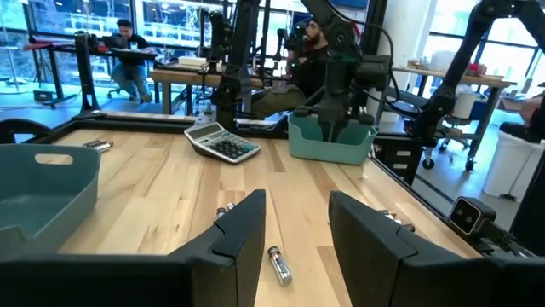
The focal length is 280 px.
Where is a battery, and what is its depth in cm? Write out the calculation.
Location: (278, 264)
Edges: (271, 246), (288, 284)
Span in pixels = √((288 - 271)² + (284 - 246)²) = 42 px
True span ≈ 4.9 cm
Distance from the camera = focal length · true span / span in pixels = 280 · 4.9 / 42 = 32.7 cm
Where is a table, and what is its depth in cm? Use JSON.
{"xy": [285, 192], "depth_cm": 48.3}
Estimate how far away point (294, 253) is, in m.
0.341
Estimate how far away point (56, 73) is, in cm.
323.7
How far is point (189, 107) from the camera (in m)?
2.871
